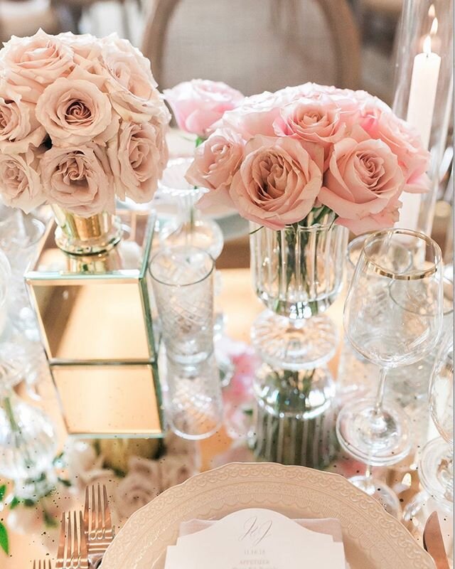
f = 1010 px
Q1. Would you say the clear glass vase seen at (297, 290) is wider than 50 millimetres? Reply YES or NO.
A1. YES

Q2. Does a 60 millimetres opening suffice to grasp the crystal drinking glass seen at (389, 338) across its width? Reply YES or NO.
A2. NO

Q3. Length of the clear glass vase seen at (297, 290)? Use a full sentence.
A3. The span of the clear glass vase seen at (297, 290) along its longest direction is 156 millimetres.

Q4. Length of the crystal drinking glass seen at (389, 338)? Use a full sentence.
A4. The physical length of the crystal drinking glass seen at (389, 338) comes to roughly 246 millimetres.

